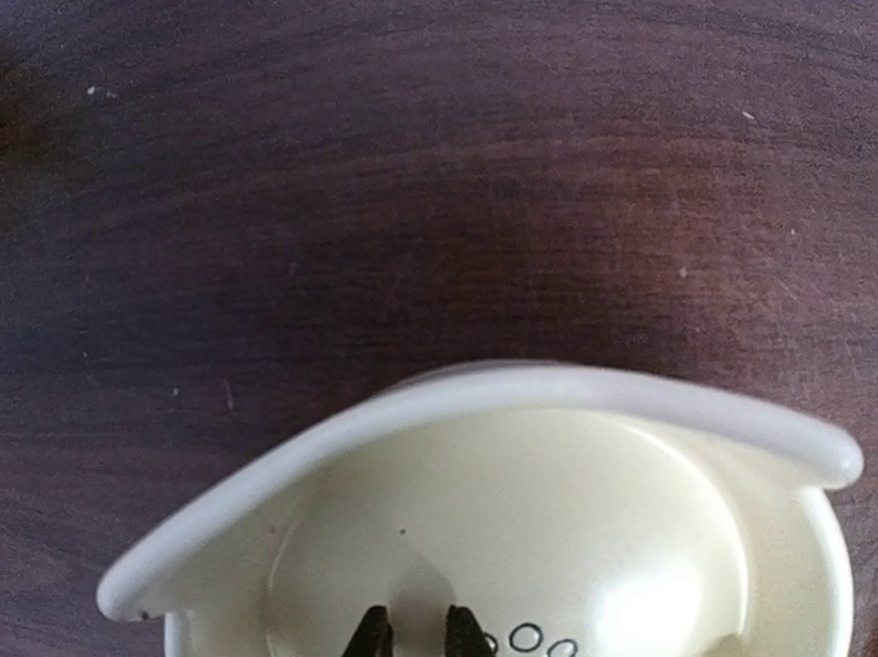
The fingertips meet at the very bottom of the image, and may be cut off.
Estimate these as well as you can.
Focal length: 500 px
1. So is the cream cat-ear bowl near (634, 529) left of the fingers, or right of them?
Right, that's it.
